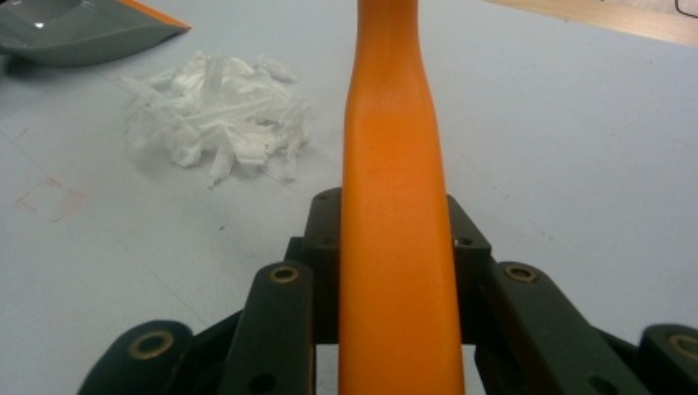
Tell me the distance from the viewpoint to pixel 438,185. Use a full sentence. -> From where the picture was taken, pixel 438,185 is about 8.0 centimeters away.
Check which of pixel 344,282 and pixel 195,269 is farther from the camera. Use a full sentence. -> In terms of distance to the camera, between pixel 344,282 and pixel 195,269 the larger belongs to pixel 195,269.
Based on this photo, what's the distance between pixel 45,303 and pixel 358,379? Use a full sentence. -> The vector from pixel 45,303 to pixel 358,379 has a length of 21.9 centimeters.
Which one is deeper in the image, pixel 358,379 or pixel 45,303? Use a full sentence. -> Of the pair pixel 45,303 and pixel 358,379, the one farther out is pixel 45,303.
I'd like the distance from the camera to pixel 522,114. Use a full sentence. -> The camera is separated from pixel 522,114 by 26.6 centimeters.
